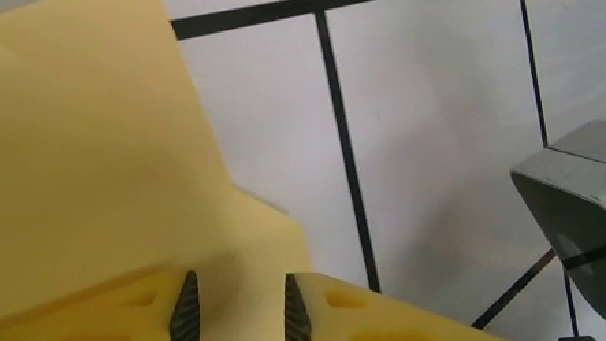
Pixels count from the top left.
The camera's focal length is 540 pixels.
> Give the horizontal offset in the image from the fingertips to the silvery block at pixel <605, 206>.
Roughly 6.3 centimetres right for the silvery block at pixel <605, 206>.
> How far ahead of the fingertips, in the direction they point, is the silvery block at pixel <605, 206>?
Close to 0.7 centimetres.
